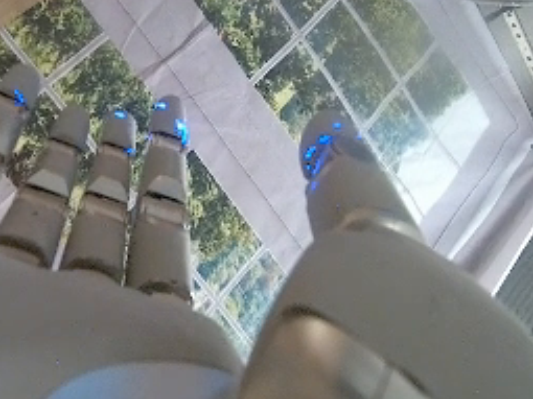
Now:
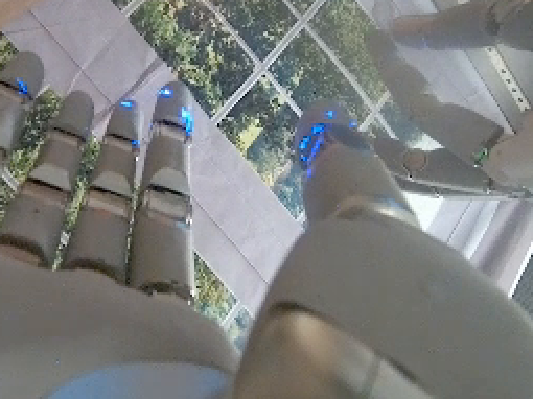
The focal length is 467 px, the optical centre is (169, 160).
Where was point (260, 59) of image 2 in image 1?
[298, 27]
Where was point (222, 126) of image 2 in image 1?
[259, 87]
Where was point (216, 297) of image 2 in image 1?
[244, 239]
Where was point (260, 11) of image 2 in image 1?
out of view
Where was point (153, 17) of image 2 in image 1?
out of view
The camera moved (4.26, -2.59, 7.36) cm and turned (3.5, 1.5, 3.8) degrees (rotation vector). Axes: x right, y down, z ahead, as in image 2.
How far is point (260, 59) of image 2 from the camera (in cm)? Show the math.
In image 1: (298, 27)
Lens distortion: small, but non-square pixels can throw off triangulation
Estimated depth ≈ 75.0 cm
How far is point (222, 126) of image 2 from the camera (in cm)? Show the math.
In image 1: (259, 87)
Lens distortion: small, but non-square pixels can throw off triangulation
Estimated depth ≈ 70.4 cm
